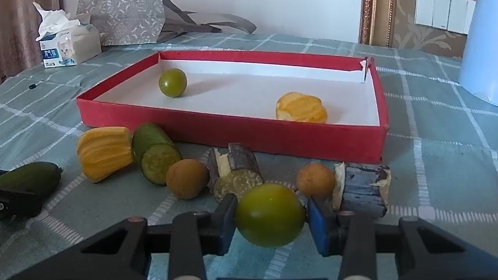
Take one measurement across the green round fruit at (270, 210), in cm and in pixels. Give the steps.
Real span ≈ 3.0 cm
Endpoints: (270, 183), (270, 247)
Apparent span = 247 - 183 = 64 px
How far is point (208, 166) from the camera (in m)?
0.200
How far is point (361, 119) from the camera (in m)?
0.292
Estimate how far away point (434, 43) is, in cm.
61.4
